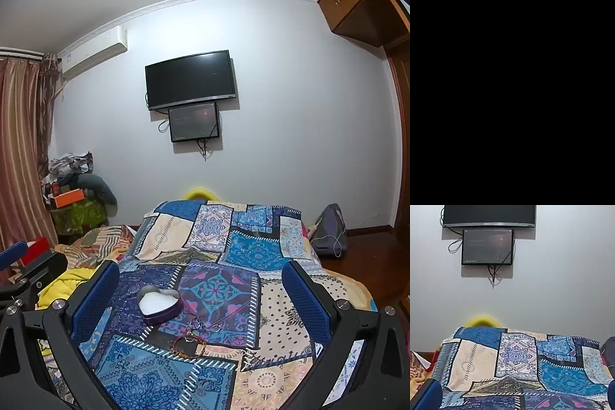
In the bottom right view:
Query: Of the two, pixel 415,363 and pixel 506,276, which is closest to the camera?
Result: pixel 415,363
Query: camera distance: pixel 490,256 less than pixel 555,376?
Result: No.
Query: What depth would a depth sensor at the camera report for pixel 456,229 in m? Number only.
Result: 1.506
Query: Judging by depth only, is pixel 467,357 nearer to the viewer than pixel 531,392?
Result: No.
Query: Using depth, how far is pixel 415,363 from pixel 467,357 in m? Number only.
Result: 0.443
Query: How far is pixel 555,376 away from pixel 456,229 in m? Number only.
Result: 1.355
Query: Pixel 490,256 is how far from pixel 531,392 in m? Number only.
Result: 1.189
